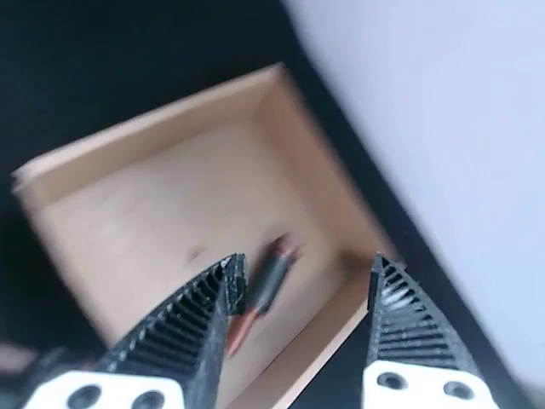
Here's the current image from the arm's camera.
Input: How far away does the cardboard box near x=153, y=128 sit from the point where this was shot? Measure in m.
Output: Approximately 0.188 m.
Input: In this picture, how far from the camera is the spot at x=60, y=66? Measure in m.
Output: Approximately 0.210 m.
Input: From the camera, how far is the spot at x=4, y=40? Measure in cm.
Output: Approximately 20.0 cm.
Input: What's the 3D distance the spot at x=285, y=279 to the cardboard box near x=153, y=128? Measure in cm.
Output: Approximately 11.5 cm.
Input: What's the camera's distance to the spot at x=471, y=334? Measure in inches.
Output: Approximately 11.8 in.
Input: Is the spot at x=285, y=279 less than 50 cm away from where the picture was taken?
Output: Yes.
